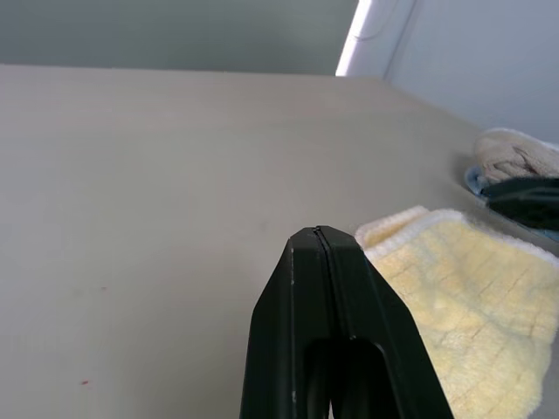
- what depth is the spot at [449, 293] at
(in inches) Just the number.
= 8.6
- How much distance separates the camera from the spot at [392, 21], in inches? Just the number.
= 33.2
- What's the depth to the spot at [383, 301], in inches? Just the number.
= 2.5
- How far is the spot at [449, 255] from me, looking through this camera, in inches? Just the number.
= 9.5
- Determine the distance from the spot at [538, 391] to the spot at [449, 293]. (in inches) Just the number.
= 2.5
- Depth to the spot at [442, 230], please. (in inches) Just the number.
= 10.0
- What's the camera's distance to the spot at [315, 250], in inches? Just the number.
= 2.9
